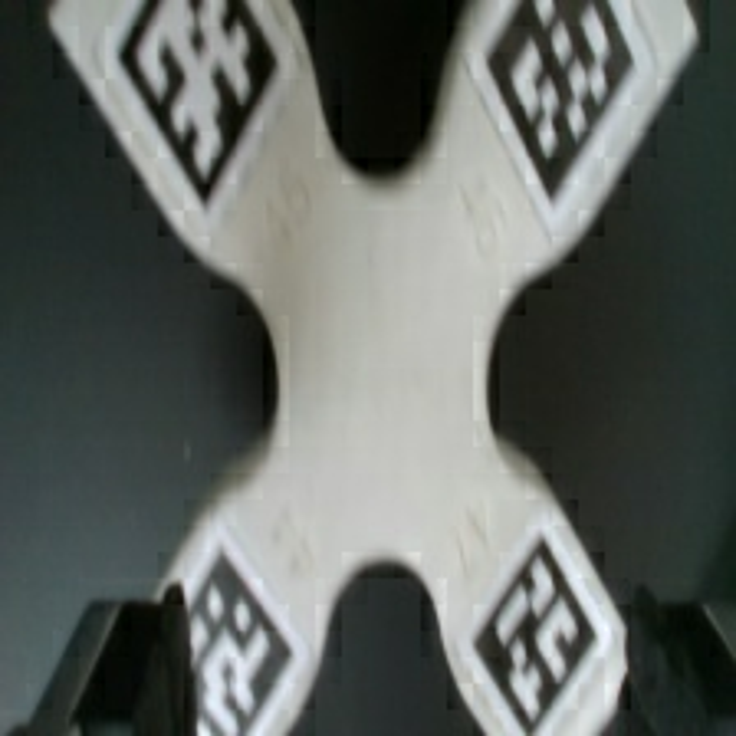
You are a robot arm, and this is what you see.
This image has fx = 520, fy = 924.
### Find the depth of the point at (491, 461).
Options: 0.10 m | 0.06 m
0.10 m

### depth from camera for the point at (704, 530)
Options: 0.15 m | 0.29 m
0.15 m

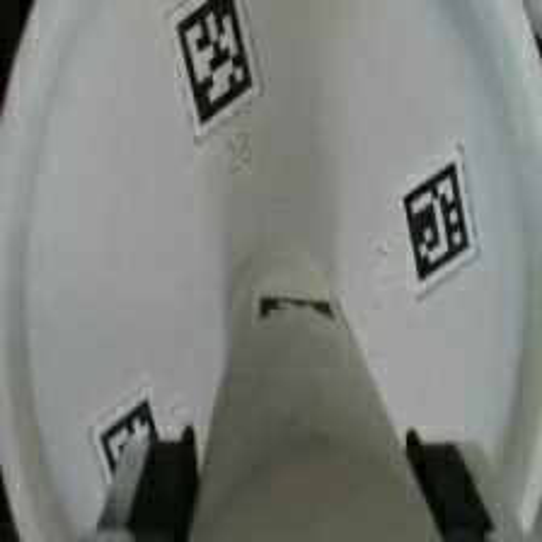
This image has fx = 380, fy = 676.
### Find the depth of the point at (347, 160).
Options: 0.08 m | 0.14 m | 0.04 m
0.14 m

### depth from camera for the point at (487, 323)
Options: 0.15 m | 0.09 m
0.15 m

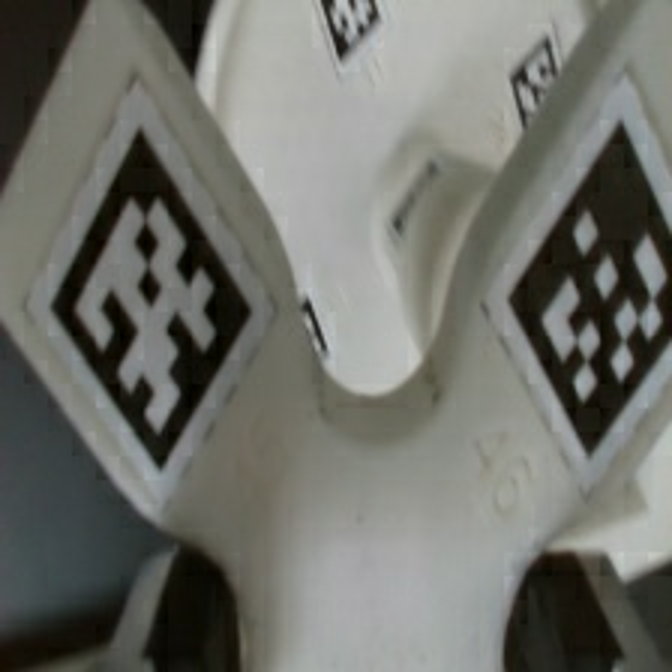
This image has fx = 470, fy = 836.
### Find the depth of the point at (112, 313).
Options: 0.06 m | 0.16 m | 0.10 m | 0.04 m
0.06 m

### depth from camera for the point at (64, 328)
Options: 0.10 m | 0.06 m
0.06 m

